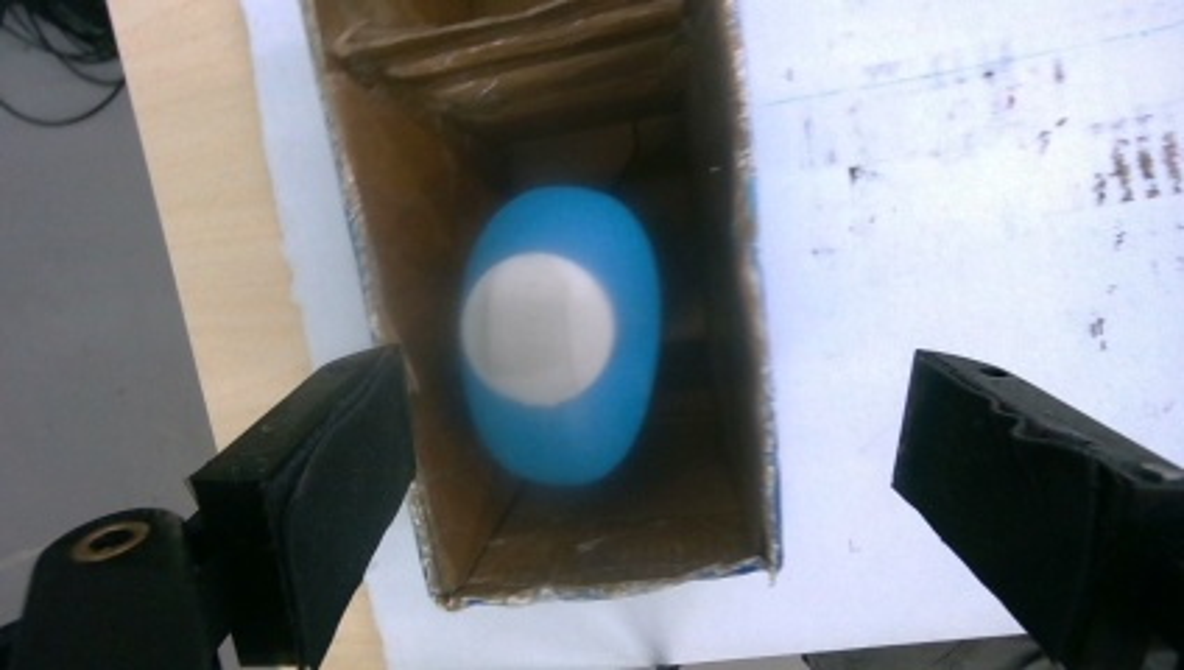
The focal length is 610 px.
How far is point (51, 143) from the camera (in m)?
1.042
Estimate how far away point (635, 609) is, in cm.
34.2
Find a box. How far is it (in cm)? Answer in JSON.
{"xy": [498, 96], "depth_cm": 21.8}
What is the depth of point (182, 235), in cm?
35.7
